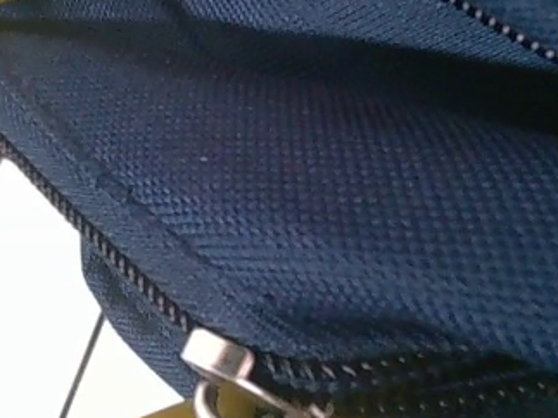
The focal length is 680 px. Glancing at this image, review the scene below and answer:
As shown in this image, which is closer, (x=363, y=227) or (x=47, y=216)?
(x=363, y=227)

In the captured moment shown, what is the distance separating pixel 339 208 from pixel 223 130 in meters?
0.015

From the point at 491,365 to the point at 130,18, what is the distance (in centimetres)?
6.6

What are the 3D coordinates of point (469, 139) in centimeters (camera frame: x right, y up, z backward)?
(1.7, 0.6, -6.2)

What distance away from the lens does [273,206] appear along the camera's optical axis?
0.062m

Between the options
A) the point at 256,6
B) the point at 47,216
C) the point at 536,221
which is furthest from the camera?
the point at 47,216

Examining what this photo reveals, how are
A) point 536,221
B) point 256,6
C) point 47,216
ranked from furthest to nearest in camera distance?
point 47,216 > point 256,6 > point 536,221

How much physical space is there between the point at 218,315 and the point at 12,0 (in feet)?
0.211

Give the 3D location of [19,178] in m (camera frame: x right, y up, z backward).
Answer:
(-0.115, 0.014, -0.298)

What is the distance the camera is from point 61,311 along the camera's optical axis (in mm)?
263

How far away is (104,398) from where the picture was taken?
24.1cm

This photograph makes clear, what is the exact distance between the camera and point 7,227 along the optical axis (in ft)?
0.964

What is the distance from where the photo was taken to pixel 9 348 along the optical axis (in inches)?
10.83

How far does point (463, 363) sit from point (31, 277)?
0.248 meters

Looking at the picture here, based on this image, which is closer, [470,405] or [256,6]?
[470,405]

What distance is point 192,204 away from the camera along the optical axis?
0.064 meters

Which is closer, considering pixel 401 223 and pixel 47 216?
pixel 401 223

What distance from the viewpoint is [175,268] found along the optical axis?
0.216 feet

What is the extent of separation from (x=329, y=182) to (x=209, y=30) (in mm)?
36

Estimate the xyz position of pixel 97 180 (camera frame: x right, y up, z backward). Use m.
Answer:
(-0.019, 0.003, -0.070)

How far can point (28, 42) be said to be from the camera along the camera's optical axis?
0.089 metres

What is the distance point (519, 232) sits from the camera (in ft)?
0.181

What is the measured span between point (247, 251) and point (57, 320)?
0.222 metres
